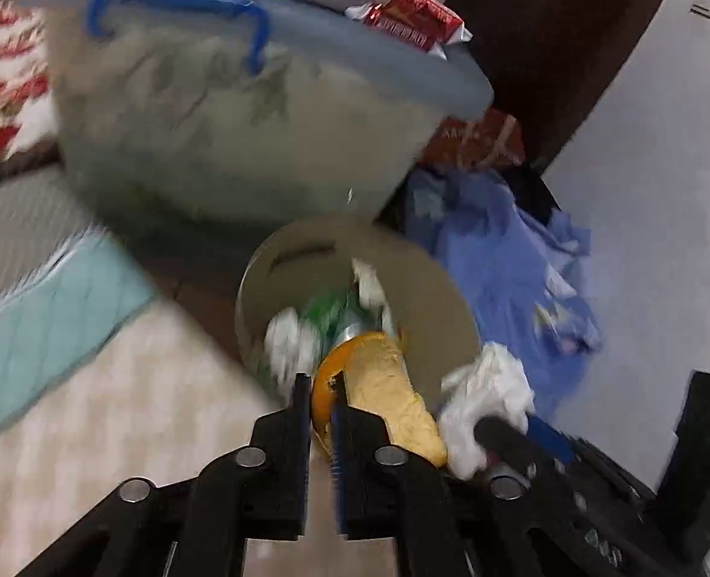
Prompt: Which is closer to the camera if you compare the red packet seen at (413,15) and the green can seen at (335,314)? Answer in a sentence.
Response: The red packet is closer.

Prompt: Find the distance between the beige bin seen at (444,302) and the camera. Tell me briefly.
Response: About 35.5 centimeters from the camera.

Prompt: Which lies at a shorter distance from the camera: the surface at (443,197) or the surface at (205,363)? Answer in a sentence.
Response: The surface at (205,363) is the nearer one.

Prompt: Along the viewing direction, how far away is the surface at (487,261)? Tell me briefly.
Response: Estimated at 61.7 centimeters.

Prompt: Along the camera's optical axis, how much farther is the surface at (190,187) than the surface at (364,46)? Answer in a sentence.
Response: I'd say 12.3 centimeters.

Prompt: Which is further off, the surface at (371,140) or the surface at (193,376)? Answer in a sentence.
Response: The surface at (371,140) is farther.

